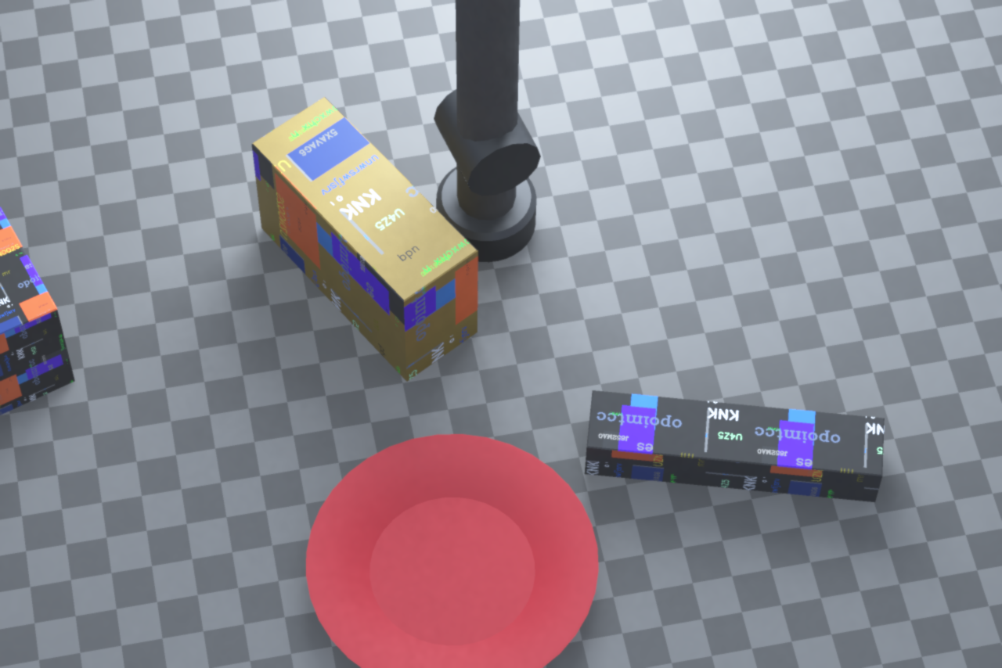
What's the camera's distance to the plate near (452, 558)?
About 1.76 m.
How far into the scene is the surface at (782, 460), counting from the camera?
The depth is 1.76 m.
How far does the box near (366, 238) lie from the point of view of this shot?
Roughly 1.77 m from the viewpoint.
Is the surface at (287, 225) out past 0.76 m from the camera? (yes/no)
yes
distance from camera to the surface at (477, 278)?
It's about 1.80 m away.
The surface at (528, 449) — depth?
About 1.81 m from the camera.
Quick sanity check: the surface at (499, 540) more than 0.85 m out from the camera? (yes/no)
yes
